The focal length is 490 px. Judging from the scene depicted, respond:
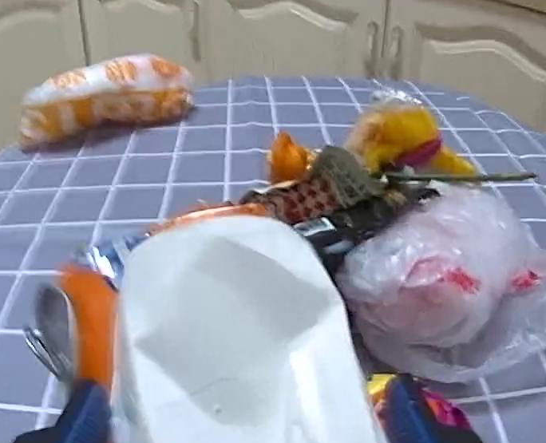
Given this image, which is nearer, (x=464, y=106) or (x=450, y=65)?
(x=464, y=106)

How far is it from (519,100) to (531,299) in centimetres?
76.2

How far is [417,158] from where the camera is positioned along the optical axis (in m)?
0.244

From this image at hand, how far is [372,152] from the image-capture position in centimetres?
23.9

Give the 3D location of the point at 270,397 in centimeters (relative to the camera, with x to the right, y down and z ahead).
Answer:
(0.0, 3.7, 10.0)

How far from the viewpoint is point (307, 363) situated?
0.336 ft

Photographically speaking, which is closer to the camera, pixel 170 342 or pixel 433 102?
pixel 170 342

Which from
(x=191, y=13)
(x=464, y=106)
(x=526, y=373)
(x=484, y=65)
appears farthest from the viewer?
(x=191, y=13)

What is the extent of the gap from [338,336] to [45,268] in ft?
0.558

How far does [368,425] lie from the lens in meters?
0.095

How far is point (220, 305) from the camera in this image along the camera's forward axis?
0.344ft

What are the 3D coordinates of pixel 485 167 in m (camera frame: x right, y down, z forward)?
(0.145, -0.039, 0.312)

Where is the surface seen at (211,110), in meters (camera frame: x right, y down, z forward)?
(-0.047, -0.086, 0.373)

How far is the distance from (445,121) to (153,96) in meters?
0.223

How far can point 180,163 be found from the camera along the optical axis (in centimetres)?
30.5

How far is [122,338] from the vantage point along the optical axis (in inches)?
4.23

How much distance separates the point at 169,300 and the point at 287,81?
1.159 ft

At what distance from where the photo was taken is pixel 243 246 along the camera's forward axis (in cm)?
10.9

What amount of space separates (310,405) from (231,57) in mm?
1034

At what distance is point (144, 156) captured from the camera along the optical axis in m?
0.313

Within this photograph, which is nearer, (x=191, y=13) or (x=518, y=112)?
(x=518, y=112)

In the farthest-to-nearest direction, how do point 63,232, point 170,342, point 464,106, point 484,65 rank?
1. point 484,65
2. point 464,106
3. point 63,232
4. point 170,342
